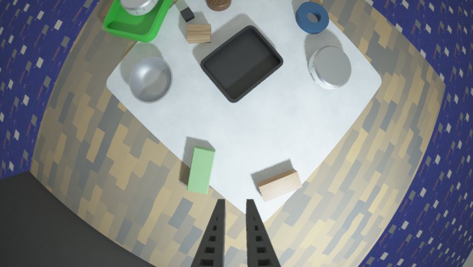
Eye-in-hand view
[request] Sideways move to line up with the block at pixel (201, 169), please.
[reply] 64 mm left, roughly.
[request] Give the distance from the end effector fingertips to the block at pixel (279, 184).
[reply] 287 mm.
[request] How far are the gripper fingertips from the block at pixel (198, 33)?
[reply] Around 340 mm, I'd say.
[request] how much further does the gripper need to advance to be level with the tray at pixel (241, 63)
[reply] 323 mm from the fingertips.
